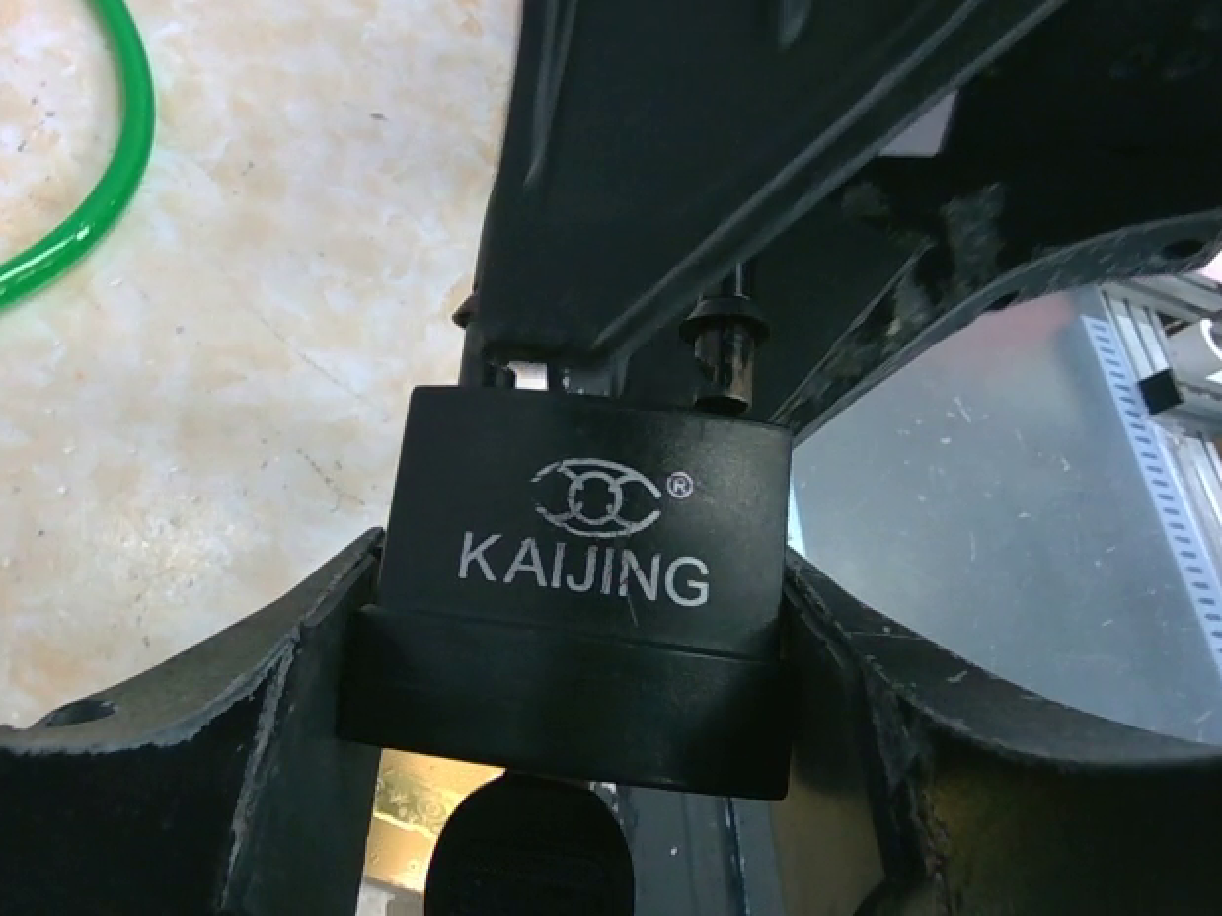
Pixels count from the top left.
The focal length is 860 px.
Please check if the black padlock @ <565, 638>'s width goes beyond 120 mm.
no

